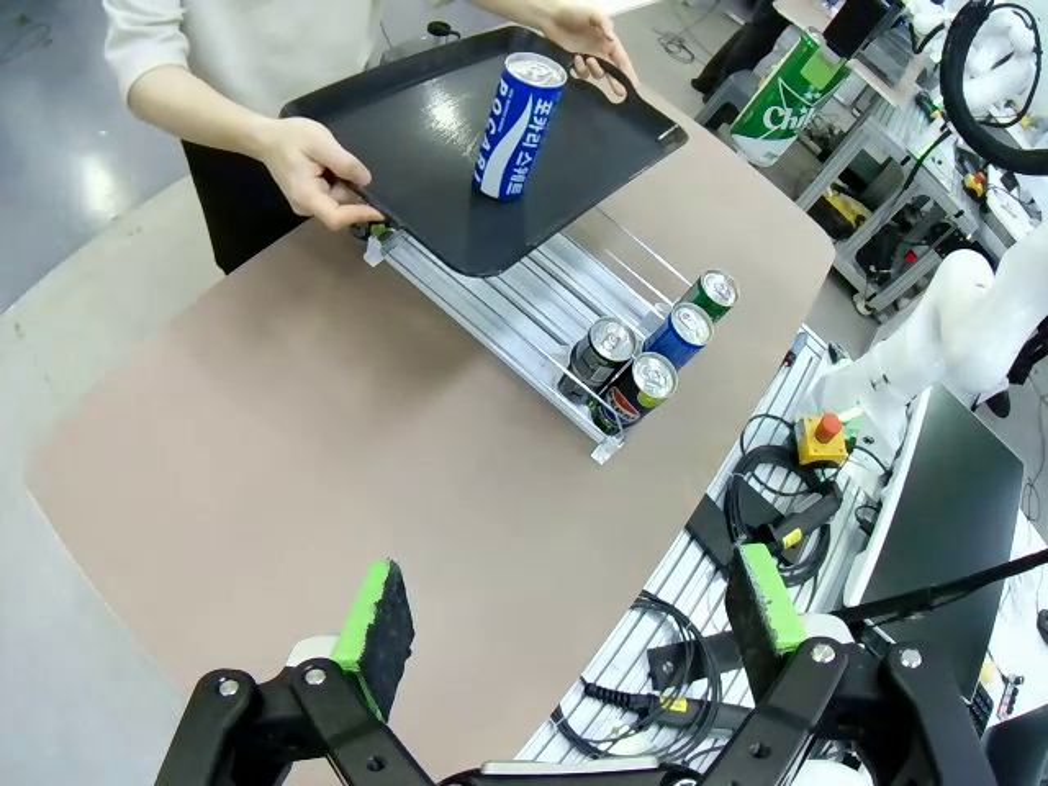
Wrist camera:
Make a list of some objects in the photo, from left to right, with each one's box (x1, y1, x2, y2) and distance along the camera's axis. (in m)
metal can rack: [365, 208, 693, 465], 0.723 m
blue soda can: [473, 52, 567, 201], 0.482 m
black soda can: [558, 316, 637, 403], 0.586 m
black soda can: [590, 352, 678, 434], 0.585 m
blue soda can: [644, 301, 714, 368], 0.604 m
green soda can: [684, 269, 739, 323], 0.639 m
black monitor: [845, 386, 1023, 698], 0.914 m

